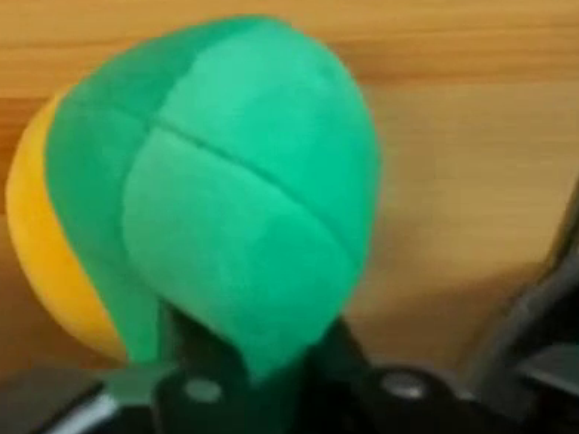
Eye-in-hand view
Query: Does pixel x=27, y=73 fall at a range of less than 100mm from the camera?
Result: no
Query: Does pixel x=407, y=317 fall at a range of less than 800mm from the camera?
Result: yes
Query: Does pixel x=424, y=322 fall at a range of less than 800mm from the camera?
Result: yes
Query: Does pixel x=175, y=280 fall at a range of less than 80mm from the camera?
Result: no
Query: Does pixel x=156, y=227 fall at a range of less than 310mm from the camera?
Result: yes
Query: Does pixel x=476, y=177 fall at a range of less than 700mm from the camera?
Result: yes
